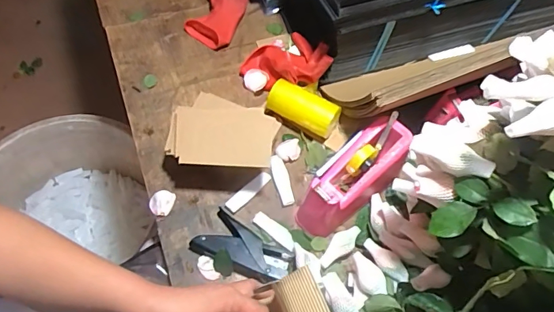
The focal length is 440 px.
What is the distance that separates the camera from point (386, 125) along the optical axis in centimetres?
68.7

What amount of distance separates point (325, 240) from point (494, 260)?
253mm

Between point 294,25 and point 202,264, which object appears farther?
point 294,25

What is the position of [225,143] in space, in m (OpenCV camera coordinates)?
(-0.080, -0.020, 0.680)

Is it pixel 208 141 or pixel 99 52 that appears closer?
pixel 208 141

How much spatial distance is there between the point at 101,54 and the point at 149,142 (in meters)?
1.400

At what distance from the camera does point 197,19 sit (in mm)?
909

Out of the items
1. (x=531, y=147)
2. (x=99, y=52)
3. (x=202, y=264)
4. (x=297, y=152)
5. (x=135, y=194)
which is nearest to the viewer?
(x=531, y=147)

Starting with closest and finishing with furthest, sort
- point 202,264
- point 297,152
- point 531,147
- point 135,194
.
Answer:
point 531,147, point 202,264, point 297,152, point 135,194

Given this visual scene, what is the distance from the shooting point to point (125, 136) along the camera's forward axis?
4.382ft

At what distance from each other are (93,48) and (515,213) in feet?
6.455

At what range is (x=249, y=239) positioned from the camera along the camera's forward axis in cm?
67.1

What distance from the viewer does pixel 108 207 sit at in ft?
4.723

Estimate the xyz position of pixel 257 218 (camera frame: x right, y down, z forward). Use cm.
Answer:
(-3.1, 9.9, 69.8)

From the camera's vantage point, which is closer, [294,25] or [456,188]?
[456,188]

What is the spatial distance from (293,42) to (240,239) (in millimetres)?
397

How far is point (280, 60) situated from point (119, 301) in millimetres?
498

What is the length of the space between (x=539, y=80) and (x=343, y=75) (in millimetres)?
467

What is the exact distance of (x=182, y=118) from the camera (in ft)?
2.345

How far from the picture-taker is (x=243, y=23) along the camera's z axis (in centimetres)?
92.2

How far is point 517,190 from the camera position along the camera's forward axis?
0.457m

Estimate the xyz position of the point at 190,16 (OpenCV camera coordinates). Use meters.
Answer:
(-0.182, -0.292, 0.926)

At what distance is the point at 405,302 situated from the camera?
565 mm
